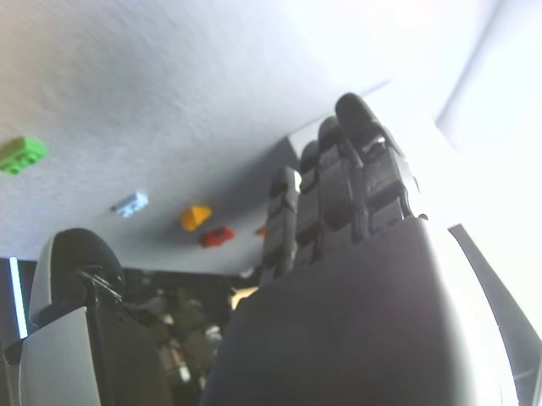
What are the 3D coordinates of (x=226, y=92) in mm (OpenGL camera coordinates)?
(-54, 105, -236)

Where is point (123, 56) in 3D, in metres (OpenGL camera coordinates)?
(-0.106, 0.102, -0.175)

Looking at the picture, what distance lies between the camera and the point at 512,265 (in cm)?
52.7

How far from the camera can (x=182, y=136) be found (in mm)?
262

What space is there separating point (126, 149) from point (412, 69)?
1.034 feet

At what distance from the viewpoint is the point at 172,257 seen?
54.2 centimetres

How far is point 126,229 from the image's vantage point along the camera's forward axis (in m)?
0.37

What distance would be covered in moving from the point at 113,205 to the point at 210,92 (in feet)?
0.59

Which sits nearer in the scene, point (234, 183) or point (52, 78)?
point (52, 78)

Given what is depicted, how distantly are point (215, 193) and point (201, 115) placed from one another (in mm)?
151

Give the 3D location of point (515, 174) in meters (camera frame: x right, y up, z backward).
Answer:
(0.346, 0.064, -0.423)

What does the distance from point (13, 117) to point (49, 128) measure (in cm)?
2.1

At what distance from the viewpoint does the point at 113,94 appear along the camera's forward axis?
7.71 inches

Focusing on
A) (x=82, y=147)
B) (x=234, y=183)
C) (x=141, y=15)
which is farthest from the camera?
(x=234, y=183)

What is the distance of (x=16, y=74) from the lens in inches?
6.24

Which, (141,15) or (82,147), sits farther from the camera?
(82,147)

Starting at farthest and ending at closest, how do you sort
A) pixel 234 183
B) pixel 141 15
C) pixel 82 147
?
pixel 234 183, pixel 82 147, pixel 141 15

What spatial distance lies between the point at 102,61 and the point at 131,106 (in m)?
0.04

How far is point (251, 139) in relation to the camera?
1.018ft

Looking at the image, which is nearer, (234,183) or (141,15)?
(141,15)

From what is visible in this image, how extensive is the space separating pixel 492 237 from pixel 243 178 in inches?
19.21

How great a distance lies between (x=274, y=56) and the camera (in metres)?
0.22

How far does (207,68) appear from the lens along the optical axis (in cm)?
20.8
